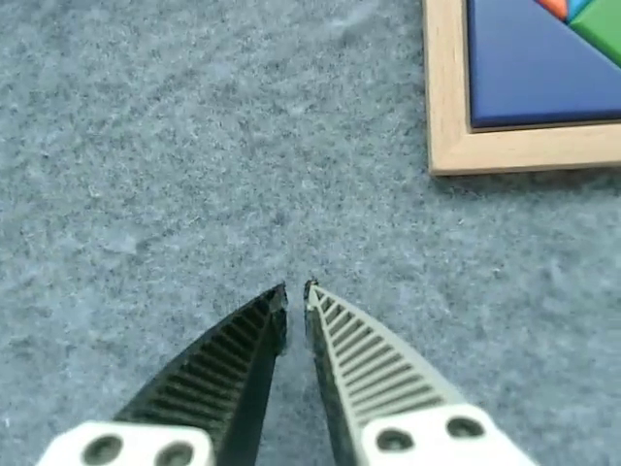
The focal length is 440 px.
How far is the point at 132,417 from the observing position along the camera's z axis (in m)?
0.08

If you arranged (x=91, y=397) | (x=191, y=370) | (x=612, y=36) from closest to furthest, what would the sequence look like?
(x=191, y=370)
(x=612, y=36)
(x=91, y=397)

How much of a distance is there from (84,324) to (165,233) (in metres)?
0.04

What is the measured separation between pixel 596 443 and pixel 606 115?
0.09m

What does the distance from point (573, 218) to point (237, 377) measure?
100mm

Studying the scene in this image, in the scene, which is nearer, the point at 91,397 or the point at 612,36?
the point at 612,36

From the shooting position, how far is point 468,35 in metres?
0.12

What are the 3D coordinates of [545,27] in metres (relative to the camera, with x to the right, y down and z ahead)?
(0.063, -0.055, 0.117)

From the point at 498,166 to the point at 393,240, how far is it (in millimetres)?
35

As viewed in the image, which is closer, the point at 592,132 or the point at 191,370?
the point at 191,370

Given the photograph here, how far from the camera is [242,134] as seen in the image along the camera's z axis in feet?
0.46

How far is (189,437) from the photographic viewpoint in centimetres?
7.2

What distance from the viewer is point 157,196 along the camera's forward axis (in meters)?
0.14

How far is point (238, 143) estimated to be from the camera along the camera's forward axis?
0.459 feet

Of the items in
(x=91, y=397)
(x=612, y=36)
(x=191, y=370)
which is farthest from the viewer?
(x=91, y=397)

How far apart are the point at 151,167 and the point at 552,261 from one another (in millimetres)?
125

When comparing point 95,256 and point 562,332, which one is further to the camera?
point 95,256

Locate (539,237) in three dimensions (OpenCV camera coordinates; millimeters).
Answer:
(65, 1, 124)

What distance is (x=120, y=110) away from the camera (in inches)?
5.78

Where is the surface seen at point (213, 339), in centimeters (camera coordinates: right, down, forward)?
(-2.3, 2.5, 10.3)

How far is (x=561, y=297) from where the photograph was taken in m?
0.12

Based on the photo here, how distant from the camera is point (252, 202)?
13.8cm

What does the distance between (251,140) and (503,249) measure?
8.2cm
